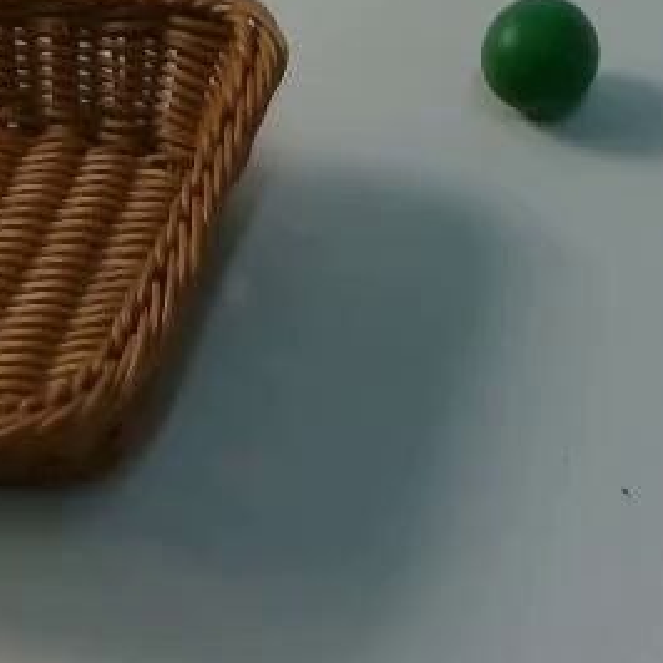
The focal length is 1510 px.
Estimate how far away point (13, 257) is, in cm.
52.0
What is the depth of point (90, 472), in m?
0.471
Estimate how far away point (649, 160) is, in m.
0.554
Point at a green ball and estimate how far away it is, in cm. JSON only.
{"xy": [539, 48], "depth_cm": 54.7}
